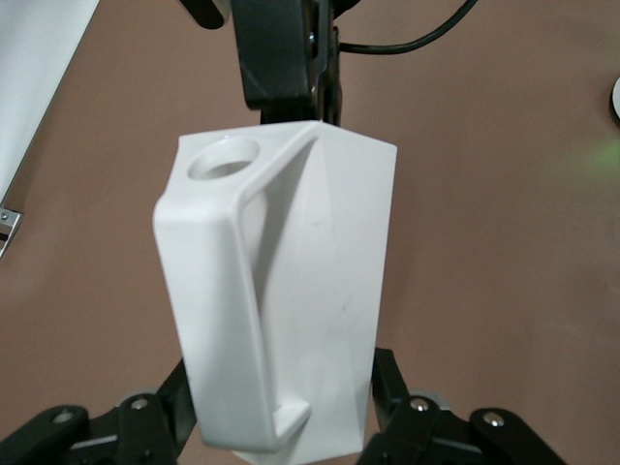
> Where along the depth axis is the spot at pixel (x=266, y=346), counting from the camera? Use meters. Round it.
0.11 meters or so.
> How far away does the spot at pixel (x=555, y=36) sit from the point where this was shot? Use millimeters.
The spot at pixel (x=555, y=36) sits about 656 millimeters away.
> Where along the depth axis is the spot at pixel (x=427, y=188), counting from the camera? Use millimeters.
It's about 601 millimeters away.
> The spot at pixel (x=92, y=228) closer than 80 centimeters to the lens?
yes
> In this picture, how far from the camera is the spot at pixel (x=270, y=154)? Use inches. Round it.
It's roughly 4 inches from the lens.
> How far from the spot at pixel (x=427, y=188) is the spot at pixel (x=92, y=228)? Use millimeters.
Around 528 millimeters.
